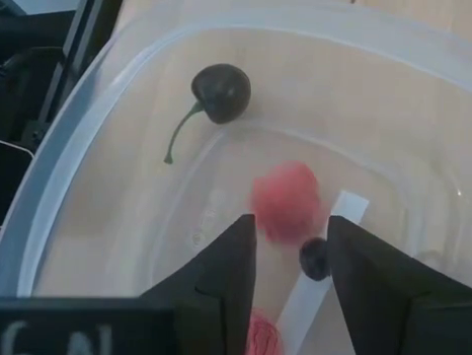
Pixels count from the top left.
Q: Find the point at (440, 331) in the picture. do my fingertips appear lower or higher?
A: higher
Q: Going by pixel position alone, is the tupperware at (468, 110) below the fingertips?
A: no
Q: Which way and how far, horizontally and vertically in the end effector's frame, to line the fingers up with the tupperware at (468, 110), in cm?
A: 7.3 to the right, then 3.6 up
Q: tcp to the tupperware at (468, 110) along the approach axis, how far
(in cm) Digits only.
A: 3.9
